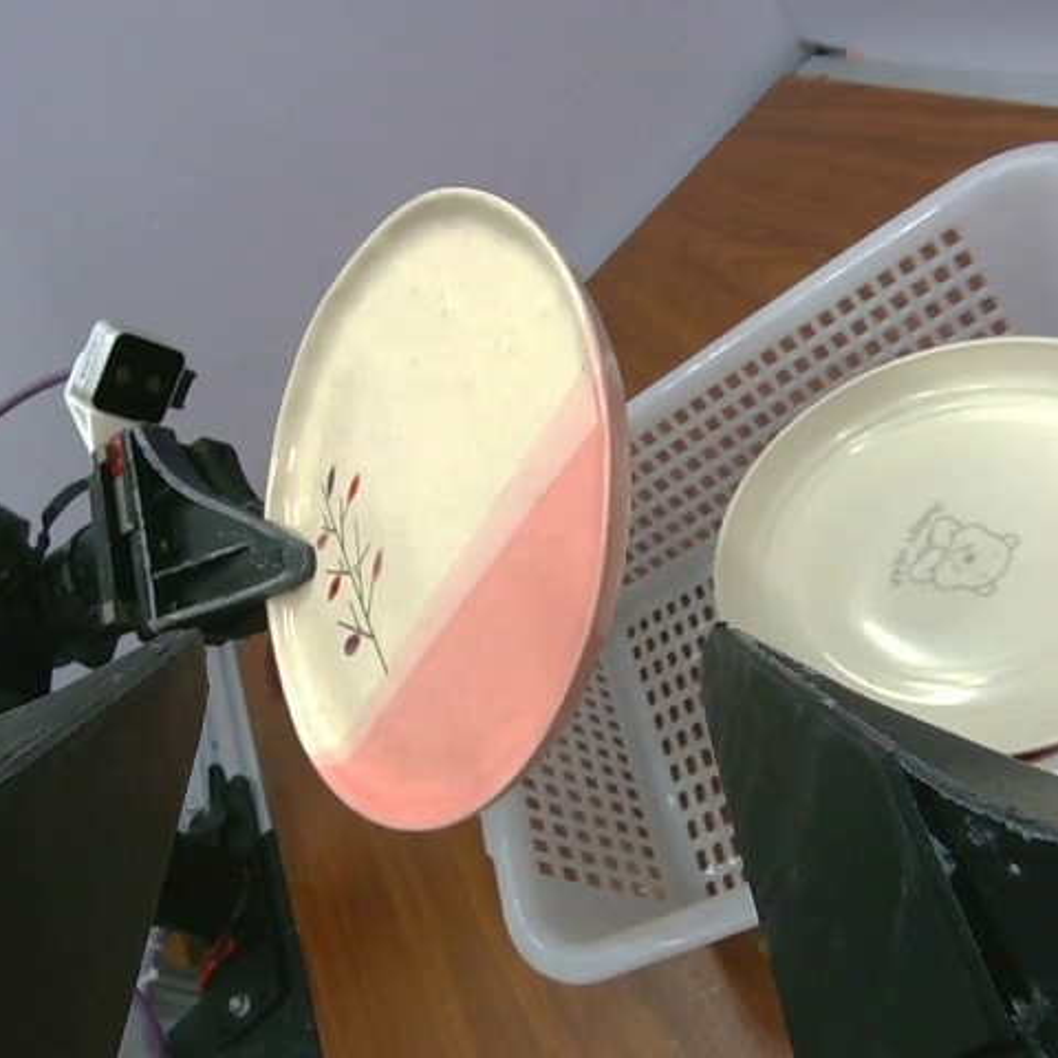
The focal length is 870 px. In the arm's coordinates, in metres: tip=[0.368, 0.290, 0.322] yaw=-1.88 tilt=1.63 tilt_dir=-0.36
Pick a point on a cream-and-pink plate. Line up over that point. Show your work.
Cream-and-pink plate: at (448, 463)
Spot straight below the gripper: (978, 1028)
Error right in the picture ≈ -0.046 m
Error up in the picture ≈ 0.127 m
Picture right, in the arm's axes = (cos(yaw), sin(yaw)) = (cos(-1.88), sin(-1.88)) = (-0.304, -0.953)
Picture up, in the arm's axes = (-sin(yaw), cos(yaw)) = (0.953, -0.304)
Move = error right × picture right + error up × picture up = -0.046 × (-0.304, -0.953) + 0.127 × (0.953, -0.304) = (0.135, 0.005) m
Target = tip + move = (0.368, 0.290) + (0.135, 0.005) = (0.503, 0.295) m
Distance to move = √(0.135² + 0.005²) = 0.135 m
Already lined up (within 0.02 m)? 0.135 ≥ 0.02, so no
